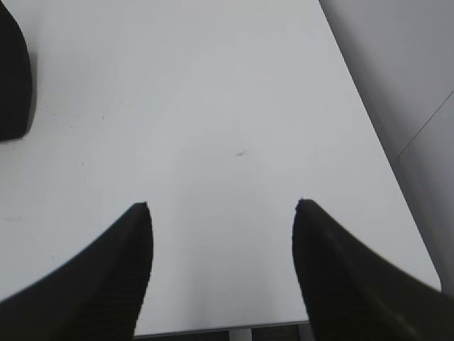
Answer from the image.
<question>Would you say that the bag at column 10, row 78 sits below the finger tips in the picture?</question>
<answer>no</answer>
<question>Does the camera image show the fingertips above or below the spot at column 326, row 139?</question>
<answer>below</answer>
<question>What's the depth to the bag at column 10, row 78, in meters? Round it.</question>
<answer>0.38</answer>
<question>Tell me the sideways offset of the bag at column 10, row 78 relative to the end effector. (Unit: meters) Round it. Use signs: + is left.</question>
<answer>+0.23</answer>
